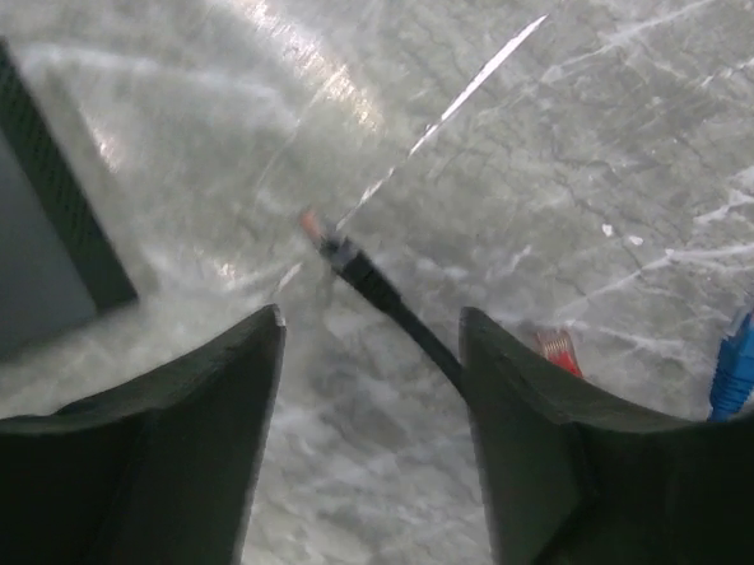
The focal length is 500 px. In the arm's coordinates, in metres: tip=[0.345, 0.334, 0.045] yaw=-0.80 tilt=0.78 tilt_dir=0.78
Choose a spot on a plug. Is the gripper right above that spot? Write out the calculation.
Plug: pixel (310, 224)
Spot straight below the gripper: (372, 304)
Error right in the image ≈ -0.022 m
Error up in the image ≈ 0.027 m
Image right, in the arm's axes = (cos(yaw), sin(yaw)) = (cos(-0.80), sin(-0.80)) = (0.697, -0.717)
Image up, in the arm's axes = (-sin(yaw), cos(yaw)) = (0.717, 0.697)
Move = error right × image right + error up × image up = -0.022 × (0.697, -0.717) + 0.027 × (0.717, 0.697) = (0.004, 0.035) m
Goal = tip + move = (0.345, 0.334) + (0.004, 0.035) = (0.349, 0.369) m
Length of the move = √(0.004² + 0.035²) = 0.035 m
Lined up (within 0.02 m)? 0.035 ≥ 0.02, so no
